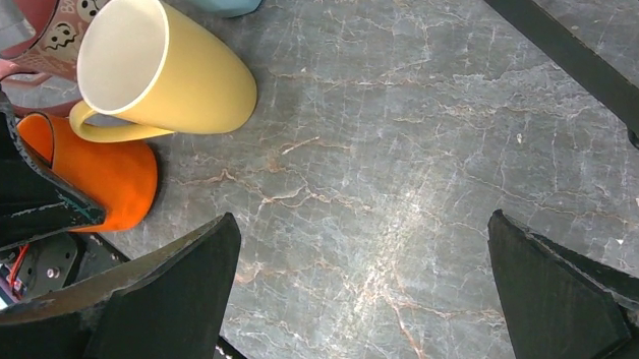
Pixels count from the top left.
Would rotating the camera to the right push the yellow cup at pixel (167, 80) further from the centre of view?
Answer: yes
Suppose the picture is shown in a mirror. Does the yellow cup at pixel (167, 80) then appear on the right?
Answer: yes
Starting from the centre of the picture, which direction leads toward the orange mug at pixel (110, 170), right or left?
Answer: left
If pixels are streamed from the bottom row upward, does the yellow cup at pixel (167, 80) arrive before the orange mug at pixel (110, 170)?
Answer: no
